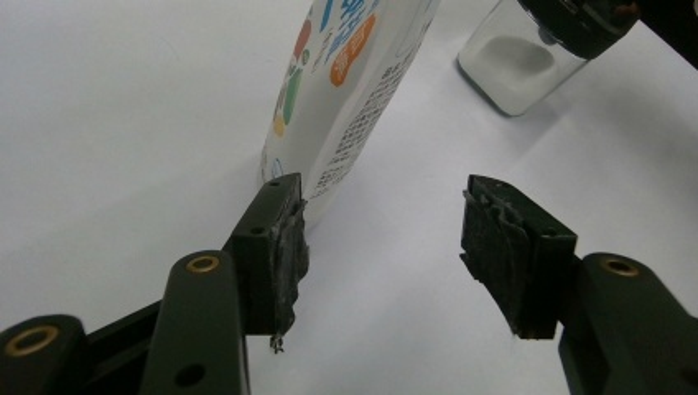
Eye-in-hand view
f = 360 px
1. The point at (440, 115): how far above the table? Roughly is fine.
about 0 centimetres
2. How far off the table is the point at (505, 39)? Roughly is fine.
about 4 centimetres
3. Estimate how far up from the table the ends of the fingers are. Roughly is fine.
about 7 centimetres
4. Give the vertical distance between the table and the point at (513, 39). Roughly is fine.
about 5 centimetres
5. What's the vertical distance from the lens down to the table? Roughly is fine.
about 16 centimetres
